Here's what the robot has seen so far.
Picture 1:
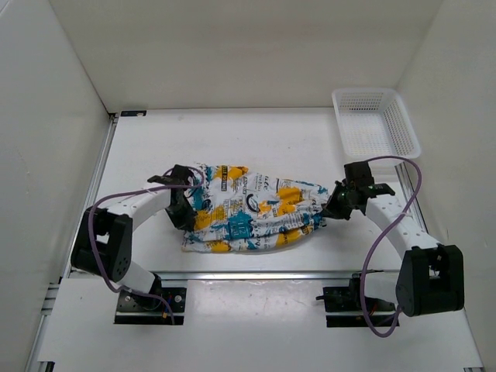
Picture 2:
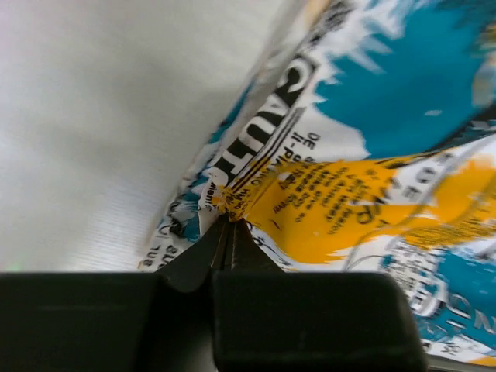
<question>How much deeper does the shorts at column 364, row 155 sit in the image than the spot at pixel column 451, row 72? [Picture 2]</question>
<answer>22 mm</answer>
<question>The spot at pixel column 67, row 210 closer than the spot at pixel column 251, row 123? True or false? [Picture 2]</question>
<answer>false</answer>
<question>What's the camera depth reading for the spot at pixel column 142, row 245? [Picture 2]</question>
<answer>180 mm</answer>
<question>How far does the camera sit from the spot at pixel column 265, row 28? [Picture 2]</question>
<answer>100 mm</answer>
